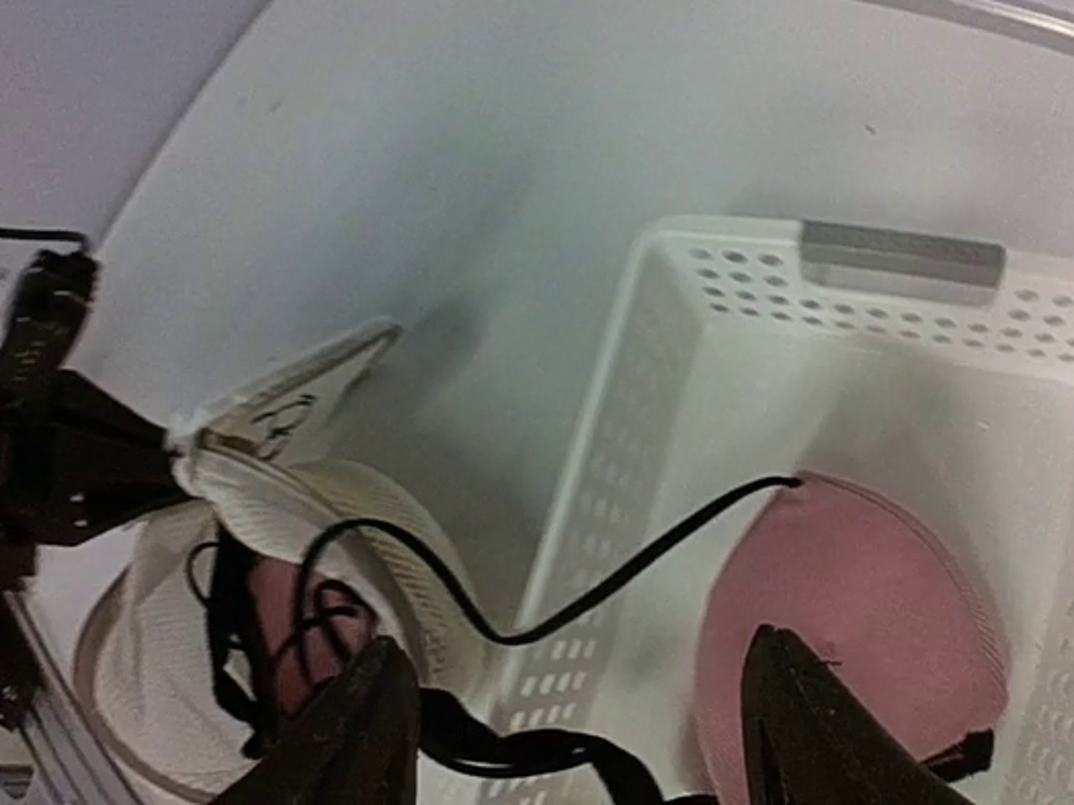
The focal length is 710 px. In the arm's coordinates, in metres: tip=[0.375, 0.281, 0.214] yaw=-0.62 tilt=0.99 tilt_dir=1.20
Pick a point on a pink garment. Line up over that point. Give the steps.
Pink garment: at (835, 564)
Where the gripper would land: (759, 652)
Error right in the image ≈ 0.036 m
Error up in the image ≈ 0.033 m
Image right, in the arm's axes = (cos(yaw), sin(yaw)) = (cos(-0.62), sin(-0.62)) = (0.814, -0.581)
Image up, in the arm's axes = (-sin(yaw), cos(yaw)) = (0.581, 0.814)
Move = error right * image right + error up * image up = 0.036 * (0.814, -0.581) + 0.033 * (0.581, 0.814) = (0.048, 0.006) m
Target = tip + move = (0.375, 0.281) + (0.048, 0.006) = (0.423, 0.287) m
Distance to move = sqrt(0.048^2 + 0.006^2) = 0.048 m
Lined up already (within 0.02 m)? 0.048 >= 0.02, so no
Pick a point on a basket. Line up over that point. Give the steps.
Basket: at (976, 384)
Where the gripper would land: (759, 652)
Error right in the image ≈ 0.110 m
Error up in the image ≈ 0.103 m
Image right, in the arm's axes = (cos(yaw), sin(yaw)) = (cos(-0.62), sin(-0.62)) = (0.814, -0.581)
Image up, in the arm's axes = (-sin(yaw), cos(yaw)) = (0.581, 0.814)
Move = error right * image right + error up * image up = 0.110 * (0.814, -0.581) + 0.103 * (0.581, 0.814) = (0.149, 0.020) m
Target = tip + move = (0.375, 0.281) + (0.149, 0.020) = (0.524, 0.301) m
Distance to move = sqrt(0.149^2 + 0.020^2) = 0.150 m
Lined up already (within 0.02 m)? 0.150 >= 0.02, so no
